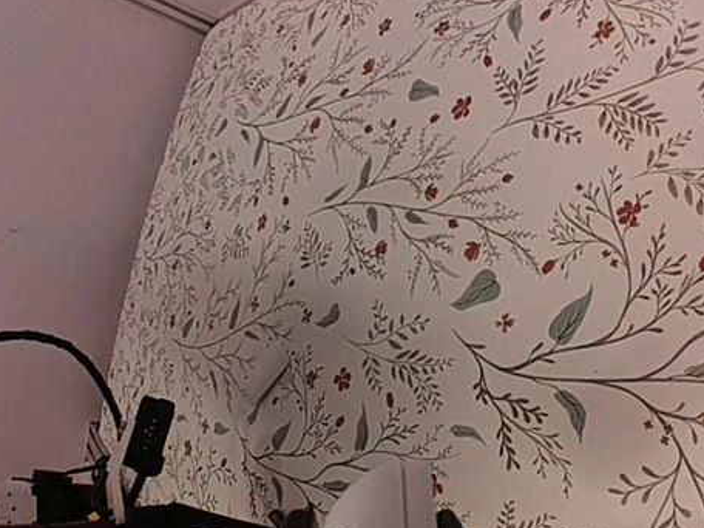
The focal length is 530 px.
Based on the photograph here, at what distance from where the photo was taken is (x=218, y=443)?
0.471 m

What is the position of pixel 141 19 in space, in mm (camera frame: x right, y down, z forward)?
(-367, -422, 798)

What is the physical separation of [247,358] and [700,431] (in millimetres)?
367

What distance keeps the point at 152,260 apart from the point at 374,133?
0.457 metres

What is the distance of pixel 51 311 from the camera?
0.766 meters

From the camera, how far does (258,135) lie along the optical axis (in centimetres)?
55.2

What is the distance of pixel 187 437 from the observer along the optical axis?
0.521m

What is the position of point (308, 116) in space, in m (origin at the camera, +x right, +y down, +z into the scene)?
(-0.041, -0.138, 0.480)

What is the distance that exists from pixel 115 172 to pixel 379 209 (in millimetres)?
614

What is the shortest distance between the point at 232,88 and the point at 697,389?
61.7cm

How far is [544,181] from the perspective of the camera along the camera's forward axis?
27.2cm

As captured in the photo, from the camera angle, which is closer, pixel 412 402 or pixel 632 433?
pixel 632 433

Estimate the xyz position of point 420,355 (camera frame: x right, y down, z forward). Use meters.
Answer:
(0.041, 0.055, 0.312)

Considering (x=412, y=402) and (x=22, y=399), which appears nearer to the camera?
(x=412, y=402)

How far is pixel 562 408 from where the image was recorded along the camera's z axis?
0.235m

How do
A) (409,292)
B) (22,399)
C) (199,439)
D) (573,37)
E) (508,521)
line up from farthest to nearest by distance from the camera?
(22,399), (199,439), (409,292), (573,37), (508,521)

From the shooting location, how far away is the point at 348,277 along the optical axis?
0.380 meters

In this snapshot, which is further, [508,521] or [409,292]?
[409,292]

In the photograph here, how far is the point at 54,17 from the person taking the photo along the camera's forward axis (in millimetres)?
704

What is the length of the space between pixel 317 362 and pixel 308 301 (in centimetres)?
5.1

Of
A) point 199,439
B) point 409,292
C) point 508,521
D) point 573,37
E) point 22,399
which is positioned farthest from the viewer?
point 22,399

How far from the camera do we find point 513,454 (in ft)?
0.815

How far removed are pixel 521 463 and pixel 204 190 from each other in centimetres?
50.8
